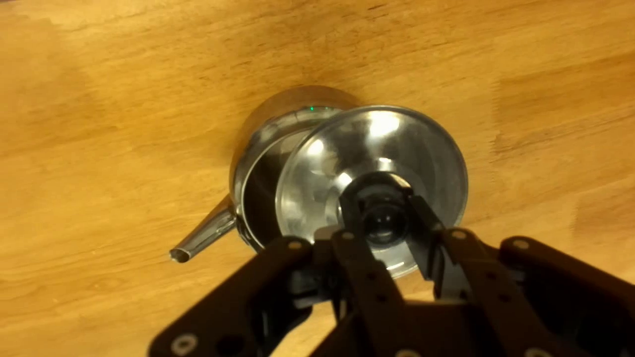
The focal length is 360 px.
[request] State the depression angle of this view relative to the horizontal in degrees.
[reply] 62°.
